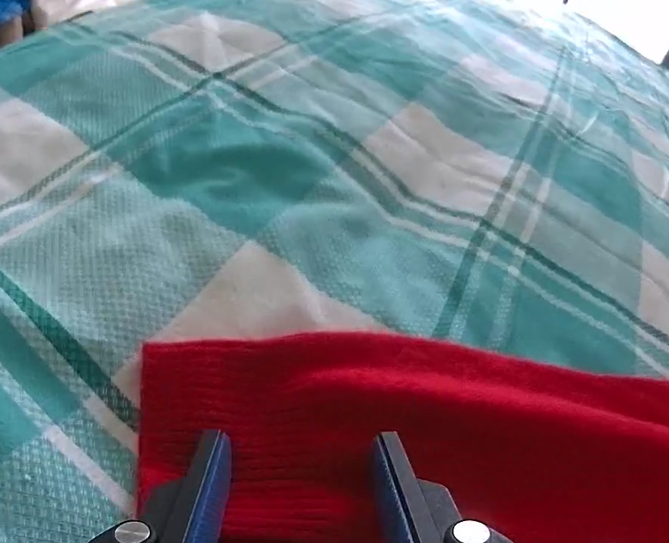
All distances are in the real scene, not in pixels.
Straight-line distance, pixel (x=89, y=229) to pixel (x=643, y=343)?
0.255 m

Straight-line distance, pixel (x=240, y=416) to pixel (x=559, y=476)?
0.100 m

Straight-line distance, pixel (x=662, y=75) to pixel (x=267, y=368)?
1.437 m

Please report the distance between the lens and pixel (x=89, y=229).
0.158 m

I want to know how far pixel (x=662, y=75) is from the camera.
1.009 m

Relative to the camera, is pixel (x=267, y=368) nearer than pixel (x=434, y=84)?
Yes

depth of pixel (x=643, y=343)
0.196 m

Pixel (x=559, y=476) is how far from the camera?
0.124 m

